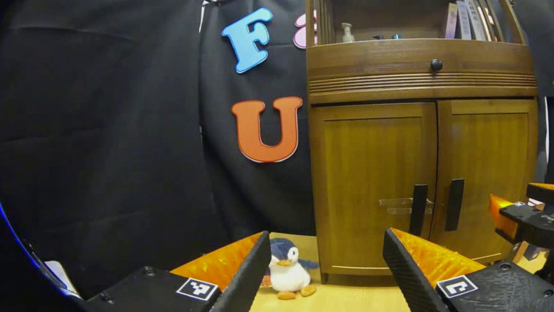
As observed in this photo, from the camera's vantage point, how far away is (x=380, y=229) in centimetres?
45.7

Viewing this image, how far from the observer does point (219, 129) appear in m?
0.965

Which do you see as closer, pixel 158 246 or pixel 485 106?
pixel 485 106

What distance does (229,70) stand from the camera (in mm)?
945

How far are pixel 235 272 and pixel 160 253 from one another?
32.84 inches

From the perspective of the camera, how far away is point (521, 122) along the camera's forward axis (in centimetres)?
26.4

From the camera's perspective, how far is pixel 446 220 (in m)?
0.377

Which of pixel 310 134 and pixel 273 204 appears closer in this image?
pixel 310 134

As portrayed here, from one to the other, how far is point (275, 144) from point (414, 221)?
64.0cm

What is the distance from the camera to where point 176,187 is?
82.1 centimetres

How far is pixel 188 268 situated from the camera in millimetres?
103

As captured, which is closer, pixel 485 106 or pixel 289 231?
pixel 485 106

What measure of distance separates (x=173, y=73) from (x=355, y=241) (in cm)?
91.3

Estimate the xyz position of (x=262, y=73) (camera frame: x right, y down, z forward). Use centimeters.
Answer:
(-7.6, -38.9, 90.1)

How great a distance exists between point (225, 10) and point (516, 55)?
120.3 centimetres

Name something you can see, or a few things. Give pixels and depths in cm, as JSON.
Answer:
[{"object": "shoe cabinet", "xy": [422, 159], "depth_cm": 38.7}, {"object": "toy penguin", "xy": [290, 268], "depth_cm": 53.2}]

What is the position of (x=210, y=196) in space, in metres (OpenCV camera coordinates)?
(-0.295, 0.202, 0.950)

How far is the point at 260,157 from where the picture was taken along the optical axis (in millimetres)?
954
